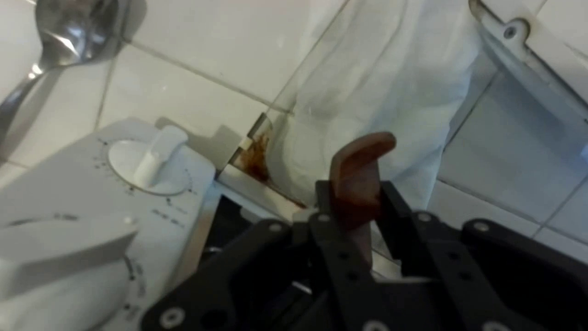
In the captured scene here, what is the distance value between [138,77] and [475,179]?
24.8 cm

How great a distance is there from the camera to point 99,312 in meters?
0.098

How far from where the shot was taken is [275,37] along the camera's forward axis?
207 mm

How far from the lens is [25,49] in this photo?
204 millimetres

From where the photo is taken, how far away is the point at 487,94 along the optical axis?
0.743 feet

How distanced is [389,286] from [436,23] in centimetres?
14.9

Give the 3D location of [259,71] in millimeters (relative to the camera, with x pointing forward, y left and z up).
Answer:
(216, 23, 60)

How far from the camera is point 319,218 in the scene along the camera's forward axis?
127 millimetres

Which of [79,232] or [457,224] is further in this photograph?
[457,224]

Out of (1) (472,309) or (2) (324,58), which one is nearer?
(1) (472,309)

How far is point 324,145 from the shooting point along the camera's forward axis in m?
0.223

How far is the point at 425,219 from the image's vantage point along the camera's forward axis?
4.96 inches

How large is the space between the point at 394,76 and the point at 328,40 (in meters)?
0.046

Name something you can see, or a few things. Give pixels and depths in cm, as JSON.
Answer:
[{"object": "spoon", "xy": [76, 32], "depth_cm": 18.6}]

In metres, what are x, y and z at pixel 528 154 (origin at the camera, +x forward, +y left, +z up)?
(0.246, -0.171, 0.008)

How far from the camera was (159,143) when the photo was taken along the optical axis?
15.9cm

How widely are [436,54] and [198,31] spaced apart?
0.461 ft
